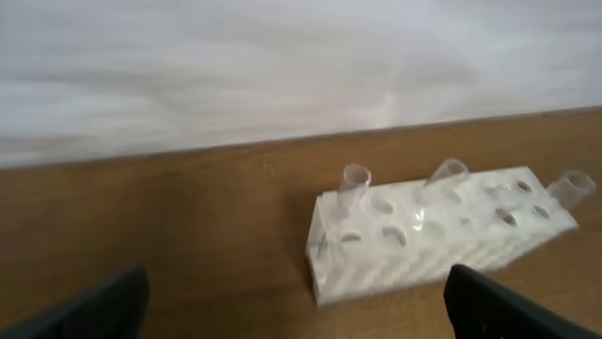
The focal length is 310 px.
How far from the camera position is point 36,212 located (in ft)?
0.975

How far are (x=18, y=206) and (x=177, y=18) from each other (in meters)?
0.246

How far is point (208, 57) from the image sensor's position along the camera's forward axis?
276 mm

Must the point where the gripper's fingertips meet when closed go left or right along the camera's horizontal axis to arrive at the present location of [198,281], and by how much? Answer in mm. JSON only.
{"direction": "left", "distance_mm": 85}

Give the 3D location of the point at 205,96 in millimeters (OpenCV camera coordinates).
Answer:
(-91, -75, 308)

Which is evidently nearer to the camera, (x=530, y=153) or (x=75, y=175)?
(x=75, y=175)

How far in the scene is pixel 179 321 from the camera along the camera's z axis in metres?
0.246

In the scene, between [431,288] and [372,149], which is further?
[372,149]

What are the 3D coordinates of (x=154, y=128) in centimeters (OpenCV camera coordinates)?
(-15.2, -4.5, 32.7)

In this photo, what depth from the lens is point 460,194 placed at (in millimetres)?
231

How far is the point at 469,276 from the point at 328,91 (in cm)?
27.4

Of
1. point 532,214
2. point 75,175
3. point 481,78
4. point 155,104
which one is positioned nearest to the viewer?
point 532,214

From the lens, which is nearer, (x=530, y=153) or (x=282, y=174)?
(x=282, y=174)

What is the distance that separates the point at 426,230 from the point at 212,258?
0.610 feet

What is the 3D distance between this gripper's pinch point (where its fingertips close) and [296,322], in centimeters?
17.8

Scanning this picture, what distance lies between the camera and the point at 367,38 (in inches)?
11.54

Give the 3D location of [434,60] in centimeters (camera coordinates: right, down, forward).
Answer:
(15.2, -12.0, 33.1)

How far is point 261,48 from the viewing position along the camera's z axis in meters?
0.279

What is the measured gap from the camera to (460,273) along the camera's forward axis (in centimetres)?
9.0

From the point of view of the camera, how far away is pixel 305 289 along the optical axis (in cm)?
26.8

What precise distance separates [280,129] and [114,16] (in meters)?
0.193

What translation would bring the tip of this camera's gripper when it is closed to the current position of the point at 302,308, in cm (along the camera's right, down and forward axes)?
(0.6, 8.1, 16.1)

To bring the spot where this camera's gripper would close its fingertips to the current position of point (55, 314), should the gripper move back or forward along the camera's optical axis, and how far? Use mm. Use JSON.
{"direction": "back", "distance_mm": 33}

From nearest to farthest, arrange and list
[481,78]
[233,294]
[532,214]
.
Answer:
[532,214] < [233,294] < [481,78]

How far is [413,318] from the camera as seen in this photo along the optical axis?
0.847ft

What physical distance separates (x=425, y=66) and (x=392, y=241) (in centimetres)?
21.8

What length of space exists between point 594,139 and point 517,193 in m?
0.305
